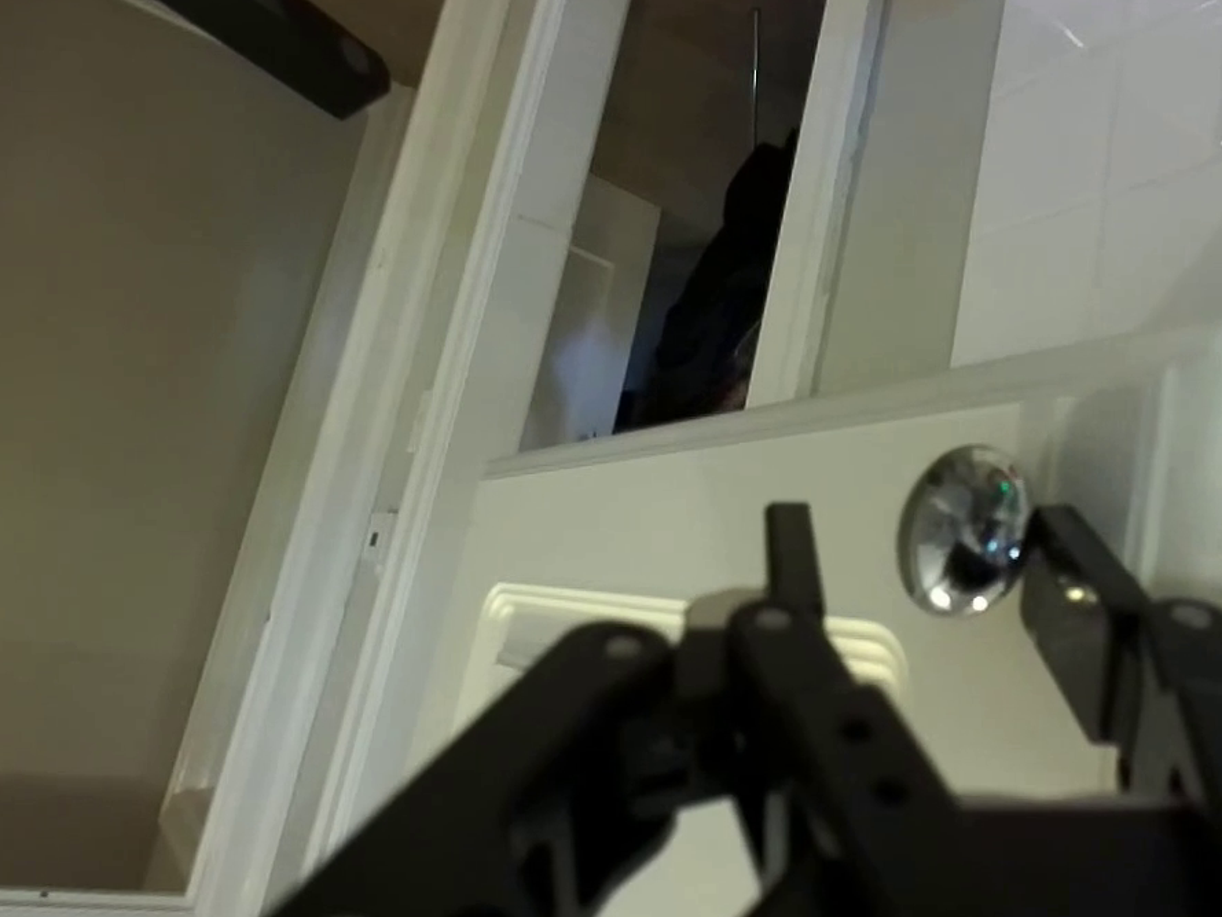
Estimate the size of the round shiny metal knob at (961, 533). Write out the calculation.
Physical size ≈ 3.1 cm
Opposite edges: (947, 615), (978, 446)
Size in pixels = √((978 − 947)² + (615 − 446)²) = 172 px
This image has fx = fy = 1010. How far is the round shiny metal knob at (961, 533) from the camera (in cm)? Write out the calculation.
Distance = focal length × physical size ÷ size in pixels = 1010 × 3.1 ÷ 172 = 18.2 cm
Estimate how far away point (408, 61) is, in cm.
282.2
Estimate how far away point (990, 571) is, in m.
0.172
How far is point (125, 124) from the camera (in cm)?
269.1
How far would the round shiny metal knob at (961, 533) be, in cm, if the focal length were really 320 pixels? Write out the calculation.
Distance = focal length × physical size ÷ size in pixels = 320 × 3.1 ÷ 172 = 5.8 cm
